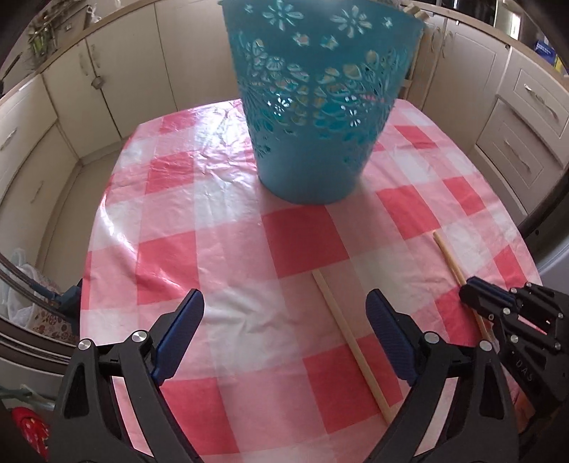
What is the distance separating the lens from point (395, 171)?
0.212m

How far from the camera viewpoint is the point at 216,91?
34.15 inches

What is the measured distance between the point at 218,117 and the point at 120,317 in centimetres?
26.6

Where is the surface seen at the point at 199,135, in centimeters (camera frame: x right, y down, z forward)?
(-10.5, -12.0, 24.2)

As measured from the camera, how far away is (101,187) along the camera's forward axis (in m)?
0.796

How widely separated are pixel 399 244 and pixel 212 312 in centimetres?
15.4

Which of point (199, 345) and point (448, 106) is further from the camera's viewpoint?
point (448, 106)

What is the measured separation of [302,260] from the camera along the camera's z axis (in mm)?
157

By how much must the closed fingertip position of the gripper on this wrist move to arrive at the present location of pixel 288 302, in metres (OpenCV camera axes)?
(0.004, 0.012, 0.009)

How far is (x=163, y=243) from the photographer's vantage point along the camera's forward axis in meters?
0.161

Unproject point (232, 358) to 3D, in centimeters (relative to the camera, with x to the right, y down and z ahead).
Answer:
(-3.2, 7.9, 11.8)

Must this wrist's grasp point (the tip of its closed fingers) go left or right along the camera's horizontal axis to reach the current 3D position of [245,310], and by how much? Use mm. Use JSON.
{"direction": "left", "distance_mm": 24}

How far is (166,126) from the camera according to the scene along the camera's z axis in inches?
10.06

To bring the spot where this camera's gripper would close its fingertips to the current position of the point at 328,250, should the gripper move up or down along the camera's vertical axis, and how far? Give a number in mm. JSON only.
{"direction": "up", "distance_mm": 21}

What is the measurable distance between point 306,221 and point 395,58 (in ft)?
0.443

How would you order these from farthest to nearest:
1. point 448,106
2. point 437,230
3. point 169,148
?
point 448,106, point 169,148, point 437,230

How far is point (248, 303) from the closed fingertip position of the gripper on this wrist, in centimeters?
2.8

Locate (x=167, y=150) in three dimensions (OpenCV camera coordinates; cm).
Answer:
(-14.0, -9.9, 22.6)

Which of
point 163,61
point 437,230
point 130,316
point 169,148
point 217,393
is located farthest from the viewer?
point 163,61

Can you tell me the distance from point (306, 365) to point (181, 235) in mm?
134

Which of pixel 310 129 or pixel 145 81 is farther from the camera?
pixel 145 81

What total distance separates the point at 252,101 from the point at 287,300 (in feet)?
0.427

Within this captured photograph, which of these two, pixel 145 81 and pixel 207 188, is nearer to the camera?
pixel 207 188

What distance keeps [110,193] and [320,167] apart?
22.5 centimetres

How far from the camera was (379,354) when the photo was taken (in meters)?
0.118

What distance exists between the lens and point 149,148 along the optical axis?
9.04 inches

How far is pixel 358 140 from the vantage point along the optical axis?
0.424ft
